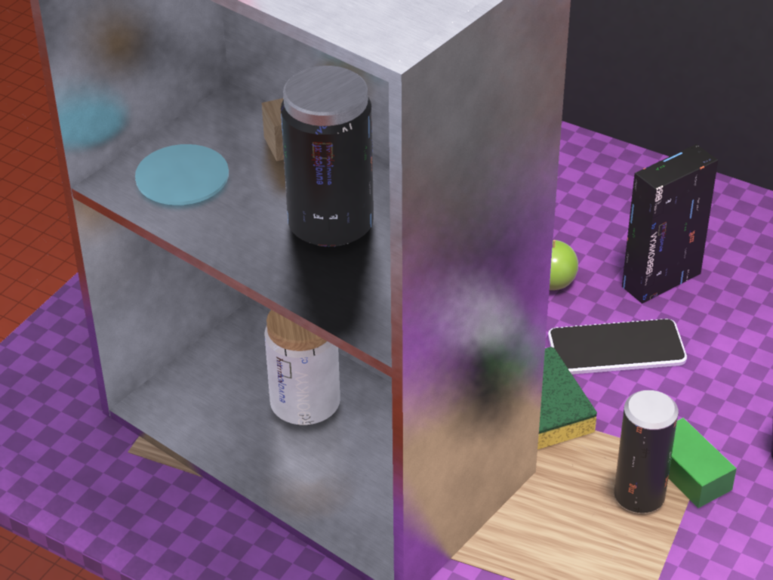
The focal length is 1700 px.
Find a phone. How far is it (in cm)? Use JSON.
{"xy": [618, 346], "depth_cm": 191.7}
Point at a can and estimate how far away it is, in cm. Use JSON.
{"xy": [645, 451], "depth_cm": 167.6}
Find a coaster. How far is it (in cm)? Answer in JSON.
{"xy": [182, 174], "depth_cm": 164.4}
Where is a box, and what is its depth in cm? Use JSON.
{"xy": [699, 467], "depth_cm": 174.3}
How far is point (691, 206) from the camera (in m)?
1.924
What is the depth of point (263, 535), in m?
1.728
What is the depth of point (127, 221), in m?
1.603
